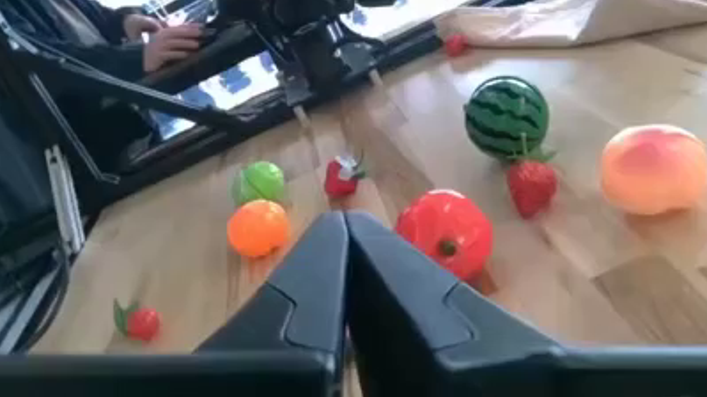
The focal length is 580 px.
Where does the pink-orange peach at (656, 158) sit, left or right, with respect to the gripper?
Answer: right
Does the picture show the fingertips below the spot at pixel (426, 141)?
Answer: yes
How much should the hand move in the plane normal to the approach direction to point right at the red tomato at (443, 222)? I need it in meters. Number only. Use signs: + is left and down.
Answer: [-0.078, 0.117]
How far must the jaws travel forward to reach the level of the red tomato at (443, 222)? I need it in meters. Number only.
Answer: 0.217
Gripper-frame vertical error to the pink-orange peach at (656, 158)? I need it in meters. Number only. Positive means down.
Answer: 0.066
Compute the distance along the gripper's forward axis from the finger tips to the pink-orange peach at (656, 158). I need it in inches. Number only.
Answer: 7.7
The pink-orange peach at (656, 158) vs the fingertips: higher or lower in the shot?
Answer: higher
